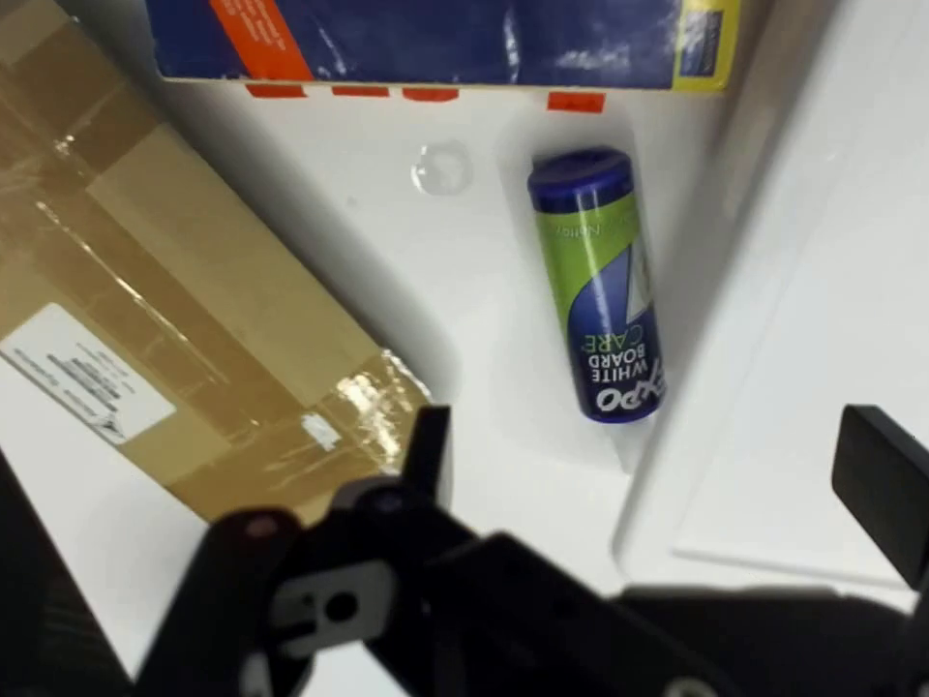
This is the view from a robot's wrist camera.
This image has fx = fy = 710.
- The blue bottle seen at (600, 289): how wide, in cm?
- Approx. 5.1 centimetres.
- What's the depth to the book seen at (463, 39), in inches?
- Approx. 11.7 inches.
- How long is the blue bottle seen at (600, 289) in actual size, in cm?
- Approx. 15.3 centimetres.
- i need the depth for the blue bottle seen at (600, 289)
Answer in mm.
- Approx. 363 millimetres.
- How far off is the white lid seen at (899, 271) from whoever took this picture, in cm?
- Approx. 26.8 centimetres.
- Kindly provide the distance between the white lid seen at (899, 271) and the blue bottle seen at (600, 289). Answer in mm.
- Approx. 138 millimetres.
